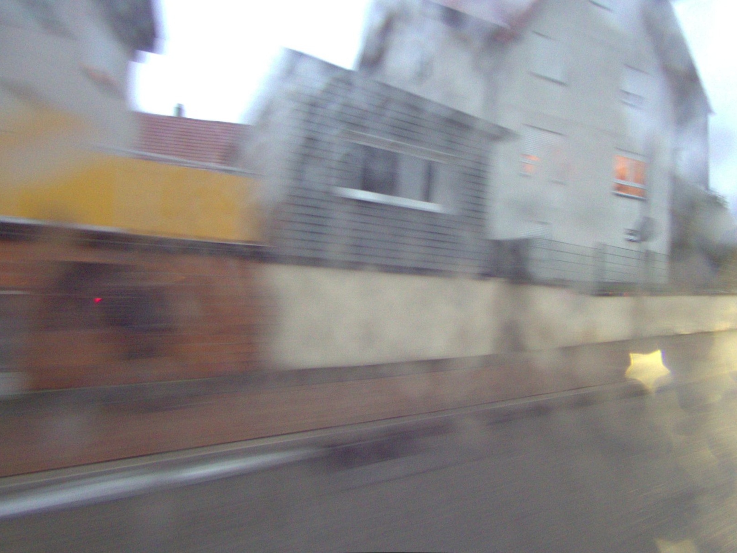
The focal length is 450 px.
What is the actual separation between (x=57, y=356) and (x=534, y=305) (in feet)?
25.2

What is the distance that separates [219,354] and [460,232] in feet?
14.6

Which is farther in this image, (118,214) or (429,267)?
(429,267)

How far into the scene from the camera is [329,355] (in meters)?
6.87

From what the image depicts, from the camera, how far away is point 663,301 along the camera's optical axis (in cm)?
1174

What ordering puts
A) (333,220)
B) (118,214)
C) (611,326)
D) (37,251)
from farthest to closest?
(611,326), (333,220), (118,214), (37,251)

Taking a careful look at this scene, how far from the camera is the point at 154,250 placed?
4.67m

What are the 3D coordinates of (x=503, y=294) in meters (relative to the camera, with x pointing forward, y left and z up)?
(9.62, -2.92, -0.37)

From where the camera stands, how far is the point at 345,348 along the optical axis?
23.0 ft

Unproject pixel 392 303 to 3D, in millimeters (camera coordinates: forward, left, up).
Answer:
(7365, -397, -431)

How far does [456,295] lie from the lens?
7.89 meters

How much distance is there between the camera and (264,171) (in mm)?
8060

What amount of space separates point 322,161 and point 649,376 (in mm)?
5865

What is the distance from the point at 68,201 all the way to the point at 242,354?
2698 millimetres

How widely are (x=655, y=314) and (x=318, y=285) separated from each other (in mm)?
9569

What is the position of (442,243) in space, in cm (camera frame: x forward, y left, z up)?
(785, -130, 55)

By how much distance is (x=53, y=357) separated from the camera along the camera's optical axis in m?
5.40

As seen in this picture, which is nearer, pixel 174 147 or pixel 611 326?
pixel 174 147

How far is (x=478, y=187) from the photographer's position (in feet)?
26.8

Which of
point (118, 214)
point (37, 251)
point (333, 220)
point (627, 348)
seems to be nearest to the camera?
point (37, 251)

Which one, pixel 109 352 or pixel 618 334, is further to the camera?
pixel 618 334

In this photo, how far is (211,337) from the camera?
242 inches

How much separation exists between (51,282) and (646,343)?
35.4ft
